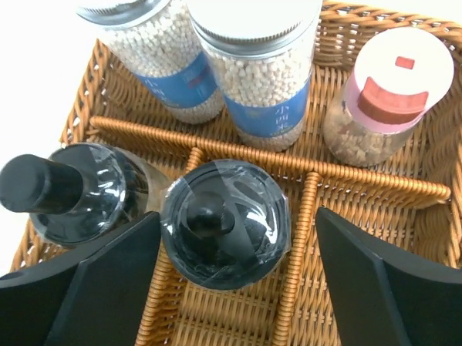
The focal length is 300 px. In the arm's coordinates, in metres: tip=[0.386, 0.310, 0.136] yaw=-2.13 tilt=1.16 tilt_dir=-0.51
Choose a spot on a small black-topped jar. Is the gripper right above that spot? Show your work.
Small black-topped jar: at (225, 213)
Going straight down, the gripper lands at: (237, 216)
Error right in the image ≈ 0.000 m
Error up in the image ≈ -0.004 m
Image right, in the arm's axes = (cos(yaw), sin(yaw)) = (cos(-2.13), sin(-2.13)) = (-0.531, -0.848)
Image up, in the arm's axes = (-sin(yaw), cos(yaw)) = (0.848, -0.531)
Move = error right × image right + error up × image up = 0.000 × (-0.531, -0.848) + (-0.004) × (0.848, -0.531) = (-0.003, 0.002) m
Goal = tip + move = (0.386, 0.310) + (-0.003, 0.002) = (0.383, 0.312) m
Distance to move = √((-0.003)² + 0.002²) = 0.004 m
Lined up (within 0.02 m)? 0.004 < 0.02, so yes
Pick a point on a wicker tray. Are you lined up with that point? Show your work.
Wicker tray: at (420, 201)
Going straight down, the gripper lands at: (237, 216)
Error right in the image ≈ 0.116 m
Error up in the image ≈ 0.017 m
Image right, in the arm's axes = (cos(yaw), sin(yaw)) = (cos(-2.13), sin(-2.13)) = (-0.531, -0.848)
Image up, in the arm's axes = (-sin(yaw), cos(yaw)) = (0.848, -0.531)
Move = error right × image right + error up × image up = 0.116 × (-0.531, -0.848) + 0.017 × (0.848, -0.531) = (-0.047, -0.107) m
Goal = tip + move = (0.386, 0.310) + (-0.047, -0.107) = (0.339, 0.203) m
Distance to move = √((-0.047)² + (-0.107)²) = 0.117 m
Lined up (within 0.02 m)? 0.117 ≥ 0.02, so no
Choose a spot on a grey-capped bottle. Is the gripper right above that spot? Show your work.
Grey-capped bottle: at (91, 188)
Going straight down, the gripper lands at: (237, 216)
Error right in the image ≈ -0.070 m
Error up in the image ≈ 0.014 m
Image right, in the arm's axes = (cos(yaw), sin(yaw)) = (cos(-2.13), sin(-2.13)) = (-0.531, -0.848)
Image up, in the arm's axes = (-sin(yaw), cos(yaw)) = (0.848, -0.531)
Move = error right × image right + error up × image up = -0.070 × (-0.531, -0.848) + 0.014 × (0.848, -0.531) = (0.049, 0.052) m
Goal = tip + move = (0.386, 0.310) + (0.049, 0.052) = (0.435, 0.362) m
Distance to move = √(0.049² + 0.052²) = 0.071 m
Lined up (within 0.02 m)? 0.071 ≥ 0.02, so no
